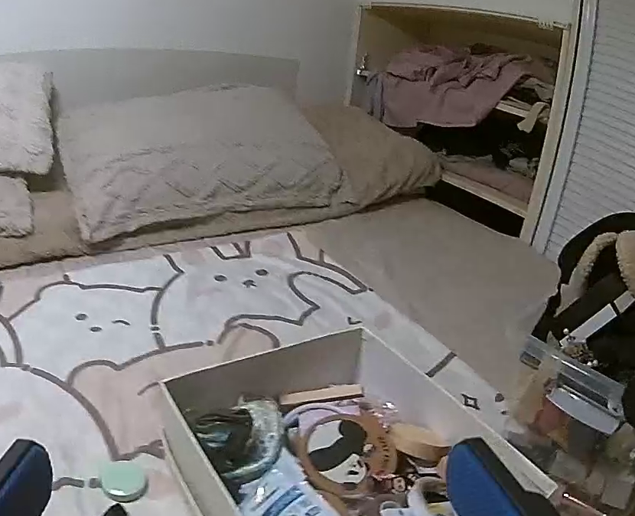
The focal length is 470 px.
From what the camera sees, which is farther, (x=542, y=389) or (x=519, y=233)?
(x=519, y=233)

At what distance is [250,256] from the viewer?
37.65 inches

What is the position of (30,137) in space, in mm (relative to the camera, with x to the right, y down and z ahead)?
(-625, -289, 887)

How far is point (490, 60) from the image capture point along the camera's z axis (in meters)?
1.26

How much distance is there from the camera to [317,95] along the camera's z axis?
1609 millimetres

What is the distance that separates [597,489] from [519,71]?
1103 millimetres

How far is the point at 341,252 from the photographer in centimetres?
100.3

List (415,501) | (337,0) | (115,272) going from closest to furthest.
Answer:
(415,501)
(115,272)
(337,0)

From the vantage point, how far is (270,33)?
140.3cm

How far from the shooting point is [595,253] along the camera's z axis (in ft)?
1.79

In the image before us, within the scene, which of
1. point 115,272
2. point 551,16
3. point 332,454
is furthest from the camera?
point 551,16

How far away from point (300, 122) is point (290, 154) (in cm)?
14.4

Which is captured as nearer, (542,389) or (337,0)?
(542,389)

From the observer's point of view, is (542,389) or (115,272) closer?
(542,389)

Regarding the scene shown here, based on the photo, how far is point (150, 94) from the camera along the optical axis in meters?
1.25

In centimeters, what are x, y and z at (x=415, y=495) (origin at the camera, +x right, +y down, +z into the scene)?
(8.7, 19.1, 34.8)

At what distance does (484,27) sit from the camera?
1363mm

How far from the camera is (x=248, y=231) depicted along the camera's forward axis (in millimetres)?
1056

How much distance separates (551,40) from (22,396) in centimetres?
146.8

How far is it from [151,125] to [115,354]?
642mm

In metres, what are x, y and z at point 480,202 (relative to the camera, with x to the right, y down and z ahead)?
(0.512, -0.179, 1.408)

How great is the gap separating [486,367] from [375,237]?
18.71 inches

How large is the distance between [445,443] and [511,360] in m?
0.35
